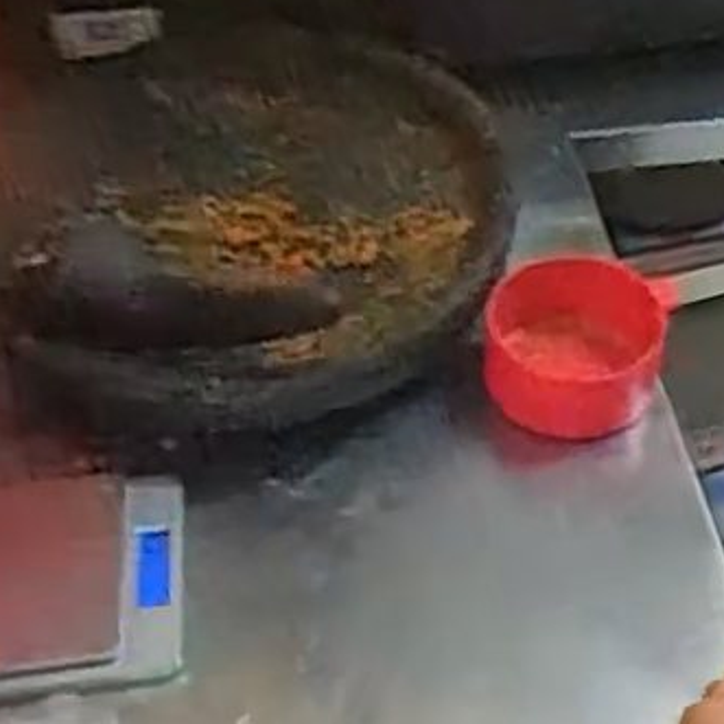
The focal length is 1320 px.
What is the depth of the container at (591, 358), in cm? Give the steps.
Edge pixels: (483, 347), (664, 347)
Physical size ≈ 9.4 cm
Size in the image = 664 - 483 = 181 px
Depth = focal length * physical size / size in the image = 1320 * 9.4 / 181 = 68.6 cm
